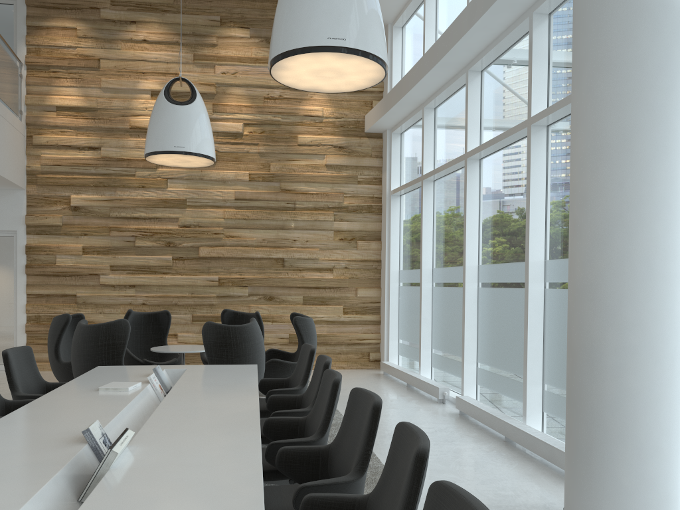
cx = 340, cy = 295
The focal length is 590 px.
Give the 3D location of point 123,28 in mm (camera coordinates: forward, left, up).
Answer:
(10127, 3728, 4590)

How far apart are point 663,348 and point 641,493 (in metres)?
0.83

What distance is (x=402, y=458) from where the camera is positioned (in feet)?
7.62

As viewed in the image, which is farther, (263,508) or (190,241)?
(190,241)

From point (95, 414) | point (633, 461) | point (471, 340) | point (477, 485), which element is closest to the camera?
point (633, 461)

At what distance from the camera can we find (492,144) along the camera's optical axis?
21.7 feet

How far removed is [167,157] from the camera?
7.26m

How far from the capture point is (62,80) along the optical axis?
32.9 ft

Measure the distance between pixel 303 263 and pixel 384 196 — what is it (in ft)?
6.18

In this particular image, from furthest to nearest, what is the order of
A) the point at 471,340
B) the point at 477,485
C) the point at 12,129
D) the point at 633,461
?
1. the point at 12,129
2. the point at 471,340
3. the point at 477,485
4. the point at 633,461

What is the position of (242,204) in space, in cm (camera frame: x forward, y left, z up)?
(1042, 172, 162)

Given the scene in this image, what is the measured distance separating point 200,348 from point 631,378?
17.8 ft

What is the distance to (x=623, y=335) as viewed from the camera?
3366mm

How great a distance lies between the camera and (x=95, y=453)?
2924 millimetres

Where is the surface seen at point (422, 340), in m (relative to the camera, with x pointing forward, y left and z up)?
(8.93, -1.25, -0.68)

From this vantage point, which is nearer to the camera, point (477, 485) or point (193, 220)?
point (477, 485)

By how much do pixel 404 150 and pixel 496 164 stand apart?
354cm

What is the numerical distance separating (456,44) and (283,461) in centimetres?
537

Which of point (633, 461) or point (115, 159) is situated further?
point (115, 159)

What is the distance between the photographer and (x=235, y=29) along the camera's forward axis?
10.3 metres

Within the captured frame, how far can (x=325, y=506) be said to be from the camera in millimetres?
2525

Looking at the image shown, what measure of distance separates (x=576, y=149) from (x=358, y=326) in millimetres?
7310

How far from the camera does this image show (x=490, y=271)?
7.04 metres
